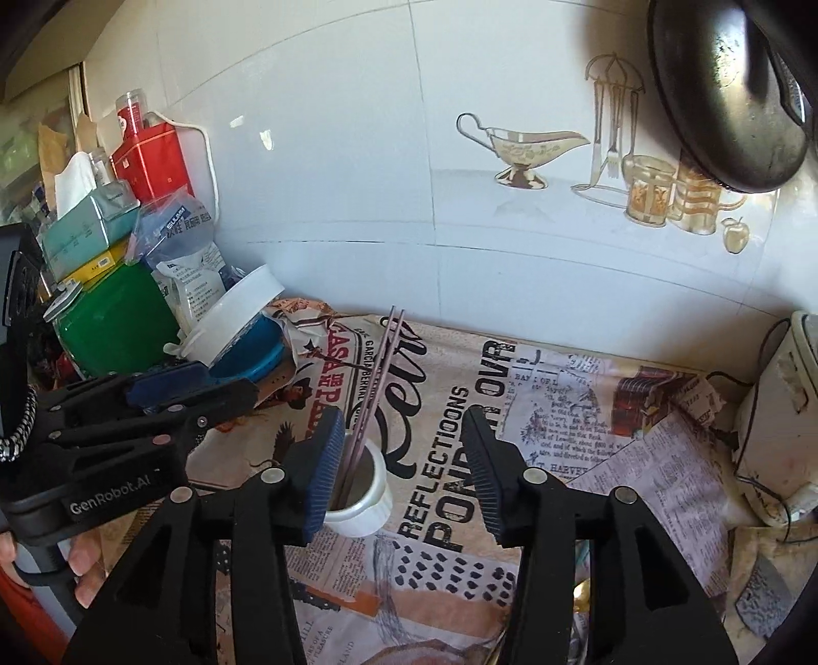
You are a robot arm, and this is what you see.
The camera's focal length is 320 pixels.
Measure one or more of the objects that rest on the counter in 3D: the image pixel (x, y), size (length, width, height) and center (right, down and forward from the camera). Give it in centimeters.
white cup: [369, 507], [8.1, 3.7, 9.4], [-3.3, 16.4, 26.6] cm

